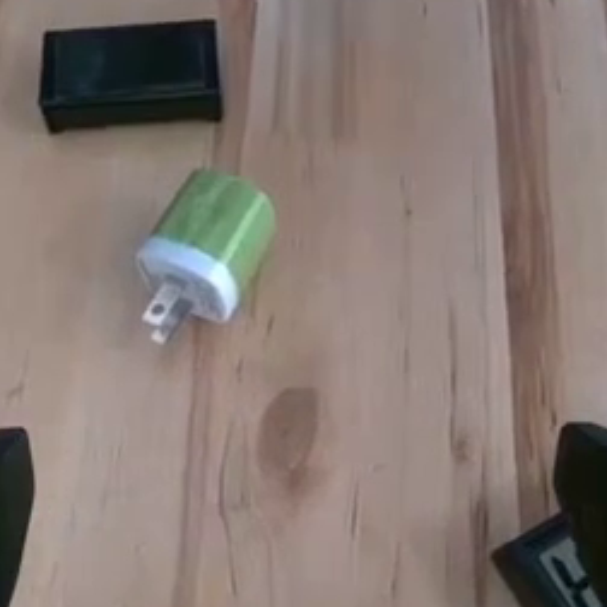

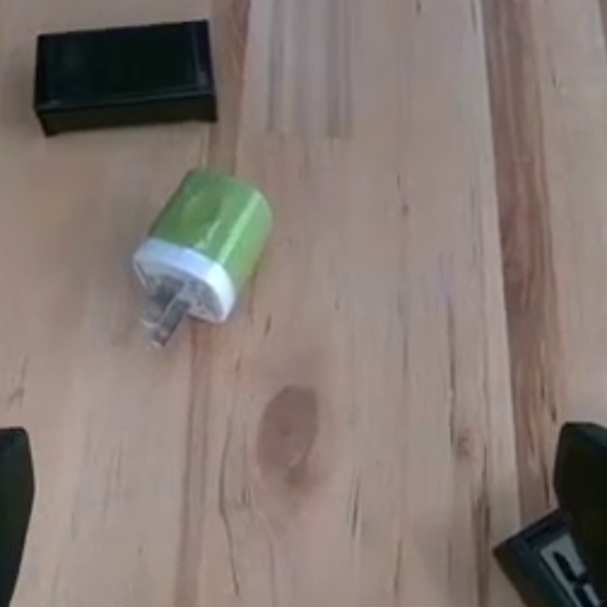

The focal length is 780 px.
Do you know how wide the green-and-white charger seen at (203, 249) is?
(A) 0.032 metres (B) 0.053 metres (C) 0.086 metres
(A)
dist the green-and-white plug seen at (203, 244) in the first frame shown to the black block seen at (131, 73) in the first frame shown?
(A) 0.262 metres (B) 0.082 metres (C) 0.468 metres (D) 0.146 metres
(B)
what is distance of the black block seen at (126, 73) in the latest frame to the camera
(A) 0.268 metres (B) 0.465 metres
(A)
